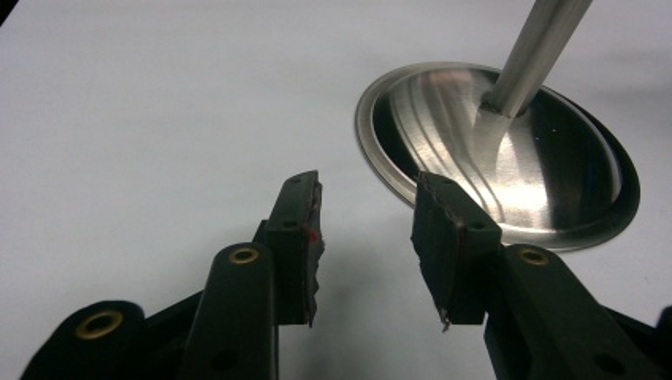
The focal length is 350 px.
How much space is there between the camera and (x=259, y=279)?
62 millimetres

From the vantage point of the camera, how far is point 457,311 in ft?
0.259

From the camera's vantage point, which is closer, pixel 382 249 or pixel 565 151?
pixel 382 249

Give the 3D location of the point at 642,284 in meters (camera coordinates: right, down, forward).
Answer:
(0.122, 0.037, 0.136)

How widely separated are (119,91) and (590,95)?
29.3 cm

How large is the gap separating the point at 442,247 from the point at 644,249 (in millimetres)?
126

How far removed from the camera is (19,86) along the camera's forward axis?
0.608ft

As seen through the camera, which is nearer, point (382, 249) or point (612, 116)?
point (382, 249)

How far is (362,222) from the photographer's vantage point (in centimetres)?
14.5

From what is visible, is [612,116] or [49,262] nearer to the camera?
[49,262]

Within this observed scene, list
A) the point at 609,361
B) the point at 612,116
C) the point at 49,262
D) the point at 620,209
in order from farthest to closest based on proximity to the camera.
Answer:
the point at 612,116
the point at 620,209
the point at 49,262
the point at 609,361

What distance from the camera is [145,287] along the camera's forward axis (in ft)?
0.393

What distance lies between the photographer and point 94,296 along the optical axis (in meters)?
0.116

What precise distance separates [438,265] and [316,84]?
15.3 cm

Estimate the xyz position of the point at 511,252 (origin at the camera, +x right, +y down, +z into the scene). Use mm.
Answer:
(36, 13, 71)

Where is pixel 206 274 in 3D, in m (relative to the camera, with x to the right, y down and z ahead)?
(-0.047, 0.031, 0.125)

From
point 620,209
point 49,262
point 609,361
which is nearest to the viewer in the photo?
point 609,361

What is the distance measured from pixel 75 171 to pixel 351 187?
0.122 m

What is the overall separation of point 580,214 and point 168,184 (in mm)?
183

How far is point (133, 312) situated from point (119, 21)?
26.0 centimetres

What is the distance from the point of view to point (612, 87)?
0.237 metres

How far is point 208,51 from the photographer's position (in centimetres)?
22.3

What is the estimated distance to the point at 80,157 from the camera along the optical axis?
156 mm
